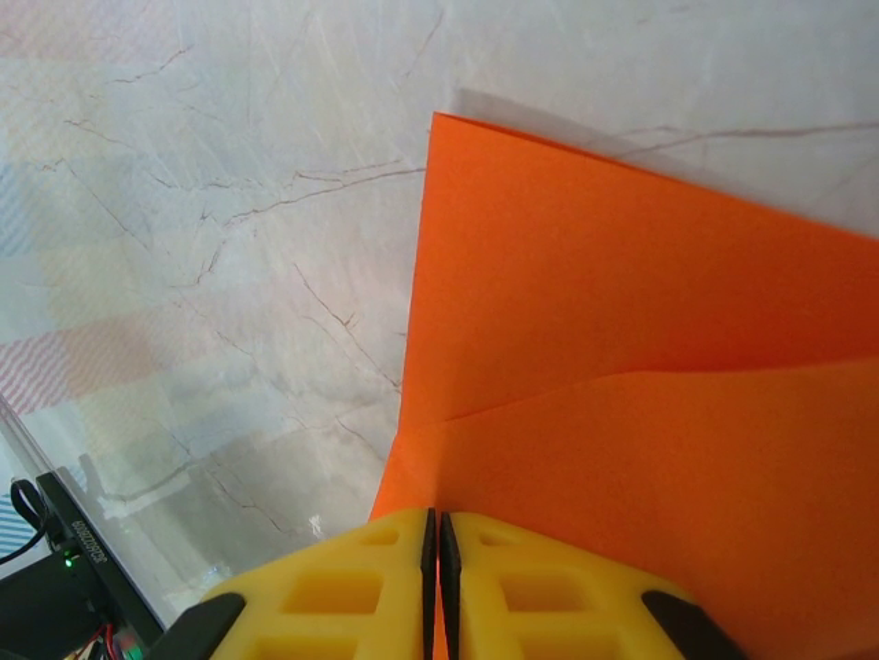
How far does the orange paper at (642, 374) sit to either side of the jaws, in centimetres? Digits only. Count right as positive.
+2.2
